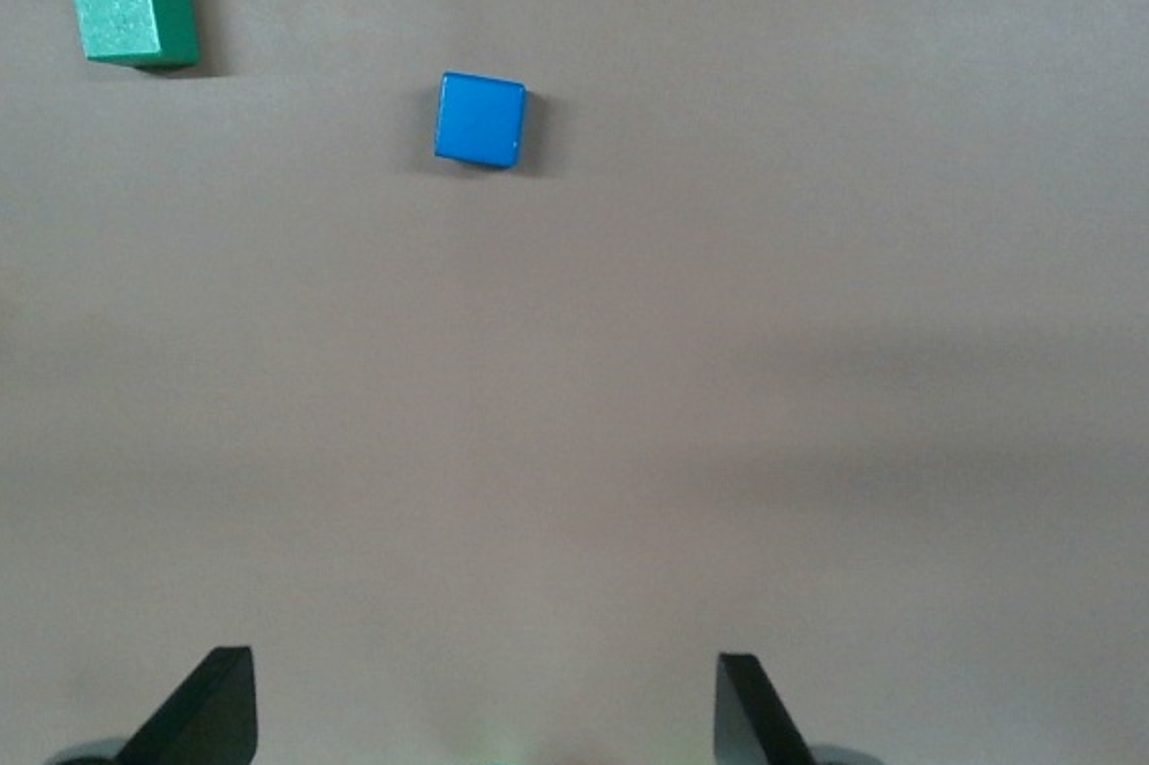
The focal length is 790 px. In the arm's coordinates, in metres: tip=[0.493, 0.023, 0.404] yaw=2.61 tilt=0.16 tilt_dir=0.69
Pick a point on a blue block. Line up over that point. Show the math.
Blue block: pixel (480, 124)
Spot straight below the gripper: (555, 316)
Offset right in the picture ≈ -0.043 m
Offset up in the picture ≈ 0.129 m
Picture right, in the arm's axes = (cos(yaw), sin(yaw)) = (cos(2.61), sin(2.61)) = (-0.862, 0.507)
Picture up, in the arm's axes = (-sin(yaw), cos(yaw)) = (-0.507, -0.862)
Move = offset right × picture right + offset up × picture up = -0.043 × (-0.862, 0.507) + 0.129 × (-0.507, -0.862) = (-0.028, -0.133) m
Goal = tip + move = (0.493, 0.023) + (-0.028, -0.133) = (0.465, -0.110) m
Length of the move = √((-0.028)² + (-0.133)²) = 0.136 m
Lined up before moving (within 0.02 m)? 0.136 ≥ 0.02, so no
